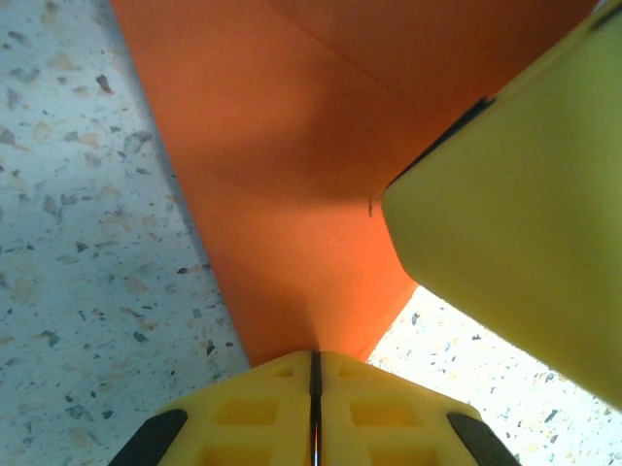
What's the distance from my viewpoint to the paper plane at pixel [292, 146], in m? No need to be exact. Estimated at 0.08 m.
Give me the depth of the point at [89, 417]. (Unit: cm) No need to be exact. It's roughly 8 cm from the lens.
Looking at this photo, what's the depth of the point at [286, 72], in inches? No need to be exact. Approximately 3 in.
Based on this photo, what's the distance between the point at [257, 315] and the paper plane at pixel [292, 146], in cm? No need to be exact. Around 4 cm.
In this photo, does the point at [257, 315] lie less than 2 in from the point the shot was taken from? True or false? false
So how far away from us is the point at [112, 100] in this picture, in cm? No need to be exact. Estimated at 7 cm.
